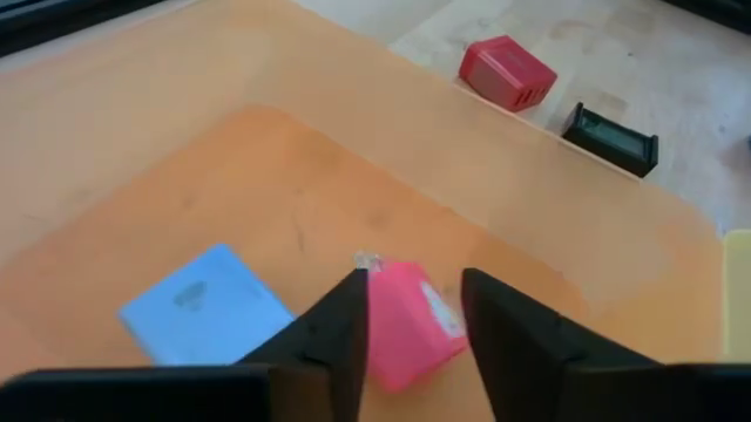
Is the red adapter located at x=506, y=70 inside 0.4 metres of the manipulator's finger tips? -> yes
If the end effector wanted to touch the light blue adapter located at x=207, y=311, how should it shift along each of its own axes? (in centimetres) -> left 7.2 centimetres, down 2.4 centimetres and forward 2.0 centimetres
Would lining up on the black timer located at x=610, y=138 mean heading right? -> yes
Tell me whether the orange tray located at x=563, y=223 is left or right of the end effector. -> right
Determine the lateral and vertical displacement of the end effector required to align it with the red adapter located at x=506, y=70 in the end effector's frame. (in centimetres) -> right 8.0 centimetres and up 6.0 centimetres
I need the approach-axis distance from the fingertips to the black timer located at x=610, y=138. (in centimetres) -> 17.1 centimetres
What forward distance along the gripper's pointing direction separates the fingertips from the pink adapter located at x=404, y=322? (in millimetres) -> 21 millimetres
